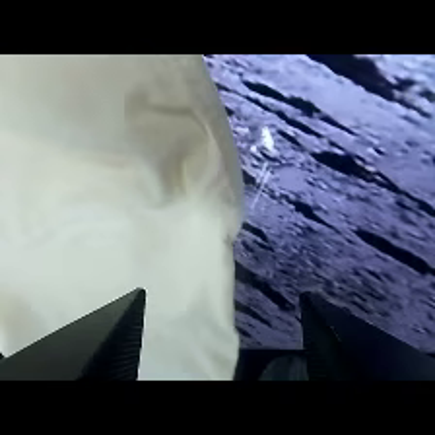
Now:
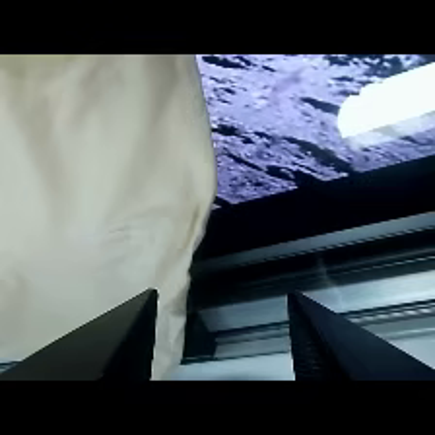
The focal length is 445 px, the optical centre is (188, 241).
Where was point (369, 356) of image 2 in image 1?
on the gripper
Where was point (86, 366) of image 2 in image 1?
on the gripper
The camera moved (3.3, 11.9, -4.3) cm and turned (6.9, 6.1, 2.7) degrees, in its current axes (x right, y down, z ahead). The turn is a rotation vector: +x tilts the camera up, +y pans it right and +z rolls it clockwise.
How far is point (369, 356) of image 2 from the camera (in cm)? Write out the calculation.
Same point in image 1: it moves with the camera, so can't triangulate
Depth by eye ≈ 11.7 cm
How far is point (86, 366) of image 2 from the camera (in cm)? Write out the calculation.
Same point in image 1: it moves with the camera, so can't triangulate
Depth by eye ≈ 11.3 cm
